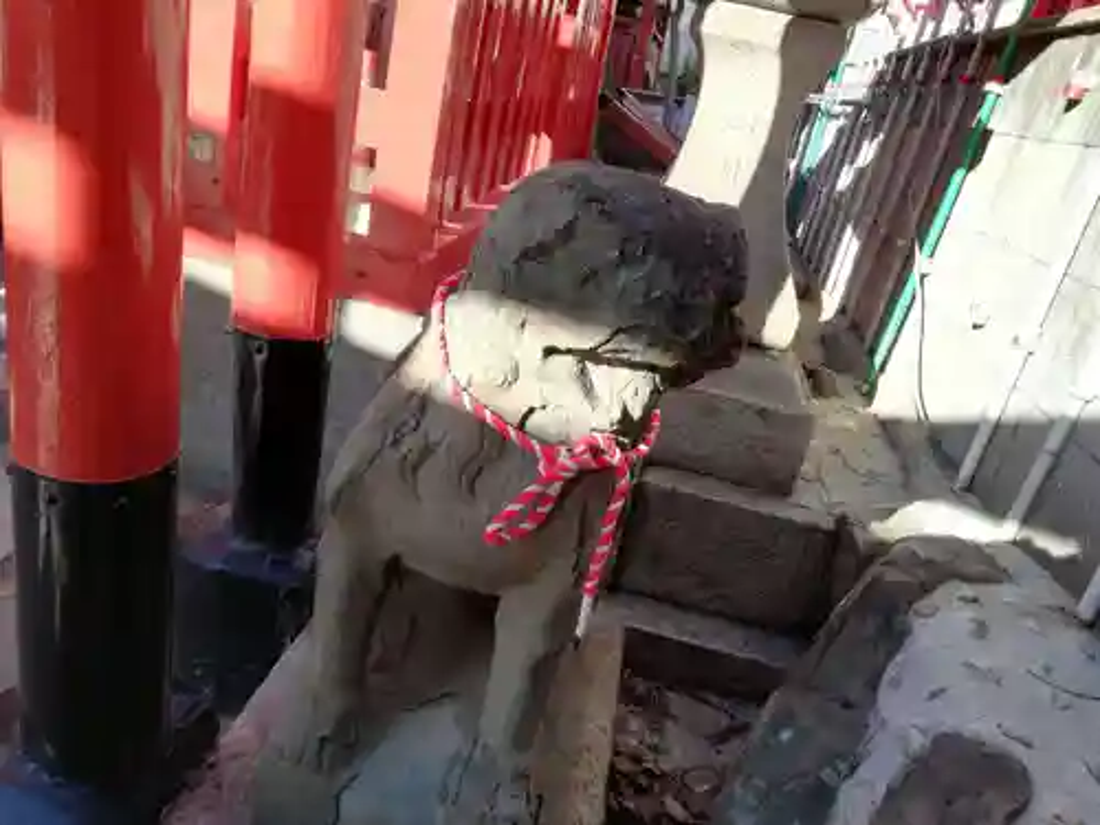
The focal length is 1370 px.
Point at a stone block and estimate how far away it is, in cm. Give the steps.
Position in the image: (727, 551)
Edge pixels: (628, 522), (828, 581)
Apparent size = √((828 - 628)² + (581 - 522)²) = 209 px
Real size ≈ 30.8 cm
Depth = focal length × real size / apparent size = 1370 × 30.8 / 209 = 201.9 cm
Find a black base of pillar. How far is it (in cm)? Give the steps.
Position in the image: (265, 524)
Edge pixels: (221, 709), (295, 344)
Apparent size = √((295 - 221)² + (709 - 344)²) = 372 px
Real size ≈ 50.8 cm
Depth = focal length × real size / apparent size = 1370 × 50.8 / 372 = 187.1 cm
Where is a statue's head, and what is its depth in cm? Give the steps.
Position in the image: (597, 298)
Edge pixels: (456, 364), (742, 232)
Apparent size = √((742 - 456)² + (364 - 232)²) = 315 px
Real size ≈ 26.7 cm
Depth = focal length × real size / apparent size = 1370 × 26.7 / 315 = 116.1 cm
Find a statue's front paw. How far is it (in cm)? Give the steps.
Position in the image: (320, 735)
Edge pixels: (271, 753), (361, 720)
Apparent size = √((361 - 271)² + (753 - 720)²) = 96 px
Real size ≈ 9.2 cm
Depth = focal length × real size / apparent size = 1370 × 9.2 / 96 = 131.3 cm
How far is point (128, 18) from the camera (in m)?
1.208
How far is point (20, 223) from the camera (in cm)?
125.7
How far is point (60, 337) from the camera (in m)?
1.285
